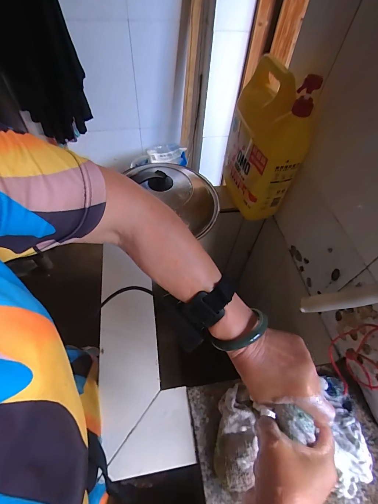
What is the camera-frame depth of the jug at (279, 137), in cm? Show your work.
Edge pixels: (285, 67), (247, 220)
Actual size across the line of sight ≈ 36.4 cm
Size in pixels = √((285 - 247)² + (220 - 67)²) = 158 px
Focal length ≈ 260 px
Depth = focal length × actual size / size in pixels = 260 × 36.4 / 158 = 59.9 cm
